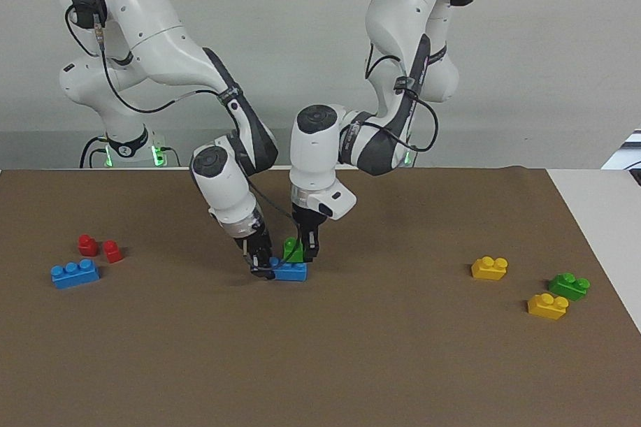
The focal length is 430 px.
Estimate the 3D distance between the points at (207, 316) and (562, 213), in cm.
99.4
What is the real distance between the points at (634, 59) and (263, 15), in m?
1.502
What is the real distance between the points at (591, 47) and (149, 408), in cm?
204.4
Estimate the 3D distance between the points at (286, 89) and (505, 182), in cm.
93.1
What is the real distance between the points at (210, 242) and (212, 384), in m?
0.364
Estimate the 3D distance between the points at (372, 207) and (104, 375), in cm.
78.1
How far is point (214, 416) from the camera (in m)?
0.840
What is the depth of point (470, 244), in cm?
109.3
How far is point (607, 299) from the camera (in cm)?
101.6
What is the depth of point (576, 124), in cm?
195.5
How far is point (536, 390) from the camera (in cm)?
88.2
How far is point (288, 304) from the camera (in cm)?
99.0
